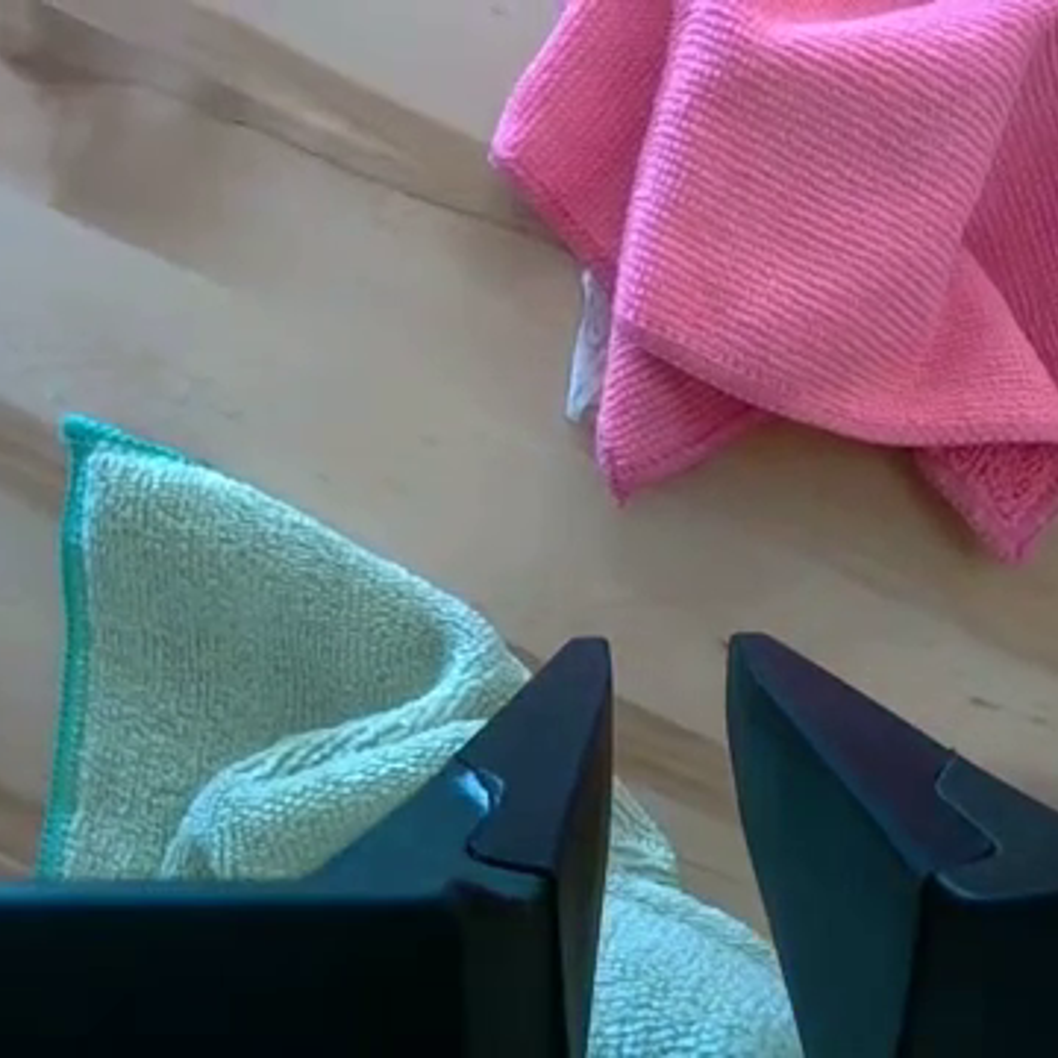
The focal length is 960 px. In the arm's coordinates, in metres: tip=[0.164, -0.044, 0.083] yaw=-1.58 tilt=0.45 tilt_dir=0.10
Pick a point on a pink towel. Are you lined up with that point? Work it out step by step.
Pink towel: pixel (959, 207)
Spot straight below the gripper: (670, 649)
Error right in the image: about 0.053 m
Error up in the image: about 0.082 m
Image right, in the arm's axes = (cos(yaw), sin(yaw)) = (cos(-1.58), sin(-1.58)) = (-0.009, -1.000)
Image up, in the arm's axes = (-sin(yaw), cos(yaw)) = (1.000, -0.009)
Move = error right * image right + error up * image up = 0.053 * (-0.009, -1.000) + 0.082 * (1.000, -0.009) = (0.082, -0.054) m
Goal = tip + move = (0.164, -0.044) + (0.082, -0.054) = (0.246, -0.098) m
Distance to move = sqrt(0.082^2 + (-0.054)^2) = 0.098 m
Lined up (within 0.02 m)? 0.098 >= 0.02, so no
